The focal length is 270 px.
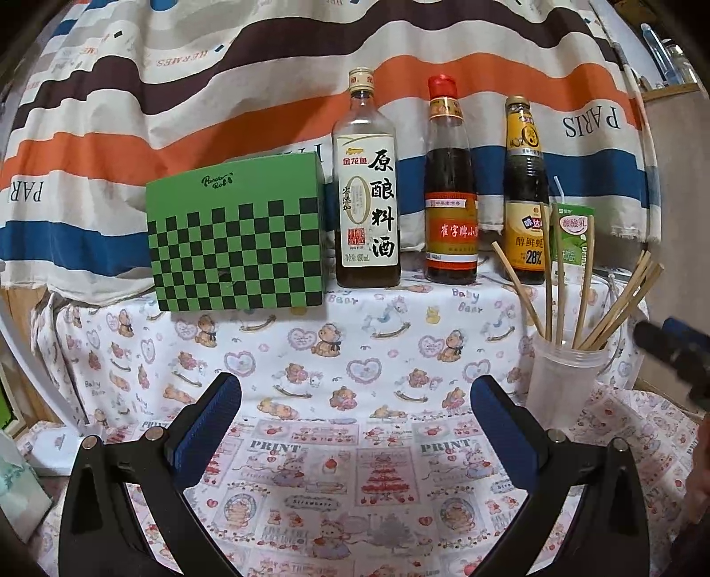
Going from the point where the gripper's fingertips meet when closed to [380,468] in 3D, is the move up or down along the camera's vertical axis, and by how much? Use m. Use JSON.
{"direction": "down", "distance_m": 0.125}

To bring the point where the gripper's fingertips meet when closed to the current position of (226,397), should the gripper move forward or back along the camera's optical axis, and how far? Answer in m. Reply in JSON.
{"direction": "back", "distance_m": 0.038}

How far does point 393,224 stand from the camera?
27.3 cm

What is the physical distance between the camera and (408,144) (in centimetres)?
27.8

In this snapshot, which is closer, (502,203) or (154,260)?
(154,260)

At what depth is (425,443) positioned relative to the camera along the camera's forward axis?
24.7cm

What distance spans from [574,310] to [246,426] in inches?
17.15

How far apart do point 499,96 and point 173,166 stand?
1.398 ft

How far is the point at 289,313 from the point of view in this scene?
0.847 ft

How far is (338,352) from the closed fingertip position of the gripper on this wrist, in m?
0.15

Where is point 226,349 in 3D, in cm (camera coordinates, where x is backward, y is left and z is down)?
(-26.4, 13.5, 5.7)

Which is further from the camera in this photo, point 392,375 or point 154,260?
point 392,375

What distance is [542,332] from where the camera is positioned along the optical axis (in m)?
0.24

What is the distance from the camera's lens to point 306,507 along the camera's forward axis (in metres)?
0.17

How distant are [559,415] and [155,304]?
47.7 cm

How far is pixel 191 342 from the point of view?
262 mm

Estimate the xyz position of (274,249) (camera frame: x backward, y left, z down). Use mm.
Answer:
(-220, 66, -40)

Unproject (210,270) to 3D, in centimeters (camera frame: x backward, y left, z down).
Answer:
(-22.2, 13.0, -2.3)

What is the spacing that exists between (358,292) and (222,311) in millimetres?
141

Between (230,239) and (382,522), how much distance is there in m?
0.27

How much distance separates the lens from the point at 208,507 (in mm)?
154

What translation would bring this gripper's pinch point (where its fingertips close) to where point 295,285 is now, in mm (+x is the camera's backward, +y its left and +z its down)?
(-101, 50, -44)

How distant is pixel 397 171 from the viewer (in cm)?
26.3

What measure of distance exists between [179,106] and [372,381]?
1.366 feet

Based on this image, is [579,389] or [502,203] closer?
[579,389]
